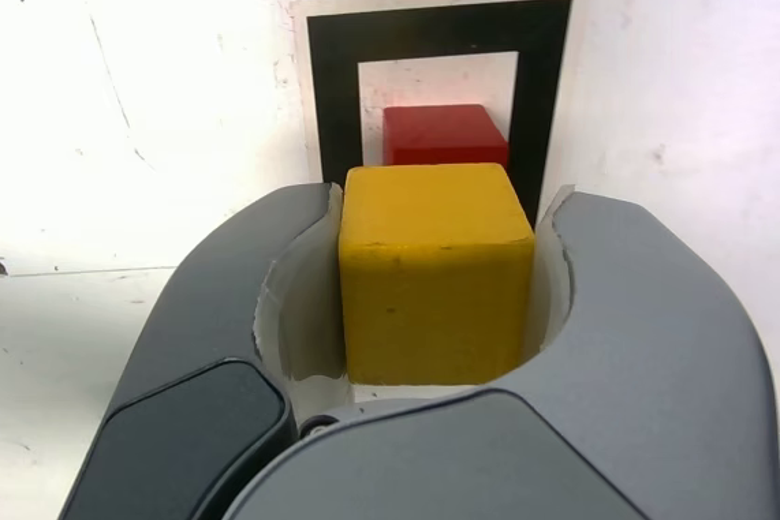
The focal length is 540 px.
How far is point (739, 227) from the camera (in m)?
0.251
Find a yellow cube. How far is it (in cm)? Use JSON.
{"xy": [420, 330], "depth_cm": 11.2}
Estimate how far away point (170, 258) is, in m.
0.258
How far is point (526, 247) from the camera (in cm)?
10.2
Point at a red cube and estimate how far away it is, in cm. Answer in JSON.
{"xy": [447, 133], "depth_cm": 19.5}
